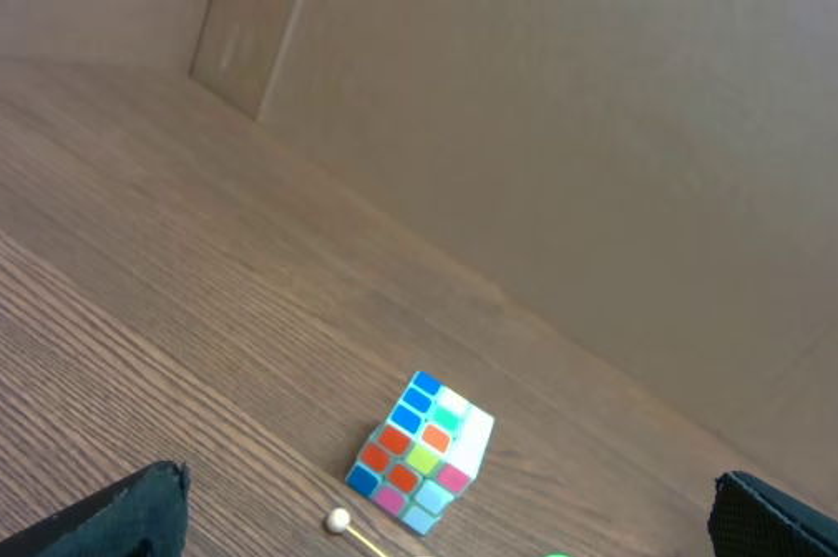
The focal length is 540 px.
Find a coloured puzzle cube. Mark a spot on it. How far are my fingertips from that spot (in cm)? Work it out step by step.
Where the fingertips would meet: pixel (449, 490), depth ≈ 9.5 cm
Coloured puzzle cube: pixel (420, 456), depth ≈ 28.3 cm
Forward = object depth − fingertip depth = 28.3 − 9.5 = 18.8 cm
Right of the fingertips ≈ -1.7 cm
Down from the fingertips ≈ 4.9 cm
Straight-line distance = √(forward² + right² + down²) = √(18.8² + (-1.7)² + 4.9²) = 19.5 cm
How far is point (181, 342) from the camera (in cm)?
32.8
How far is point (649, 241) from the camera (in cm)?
56.6
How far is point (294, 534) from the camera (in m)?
0.27
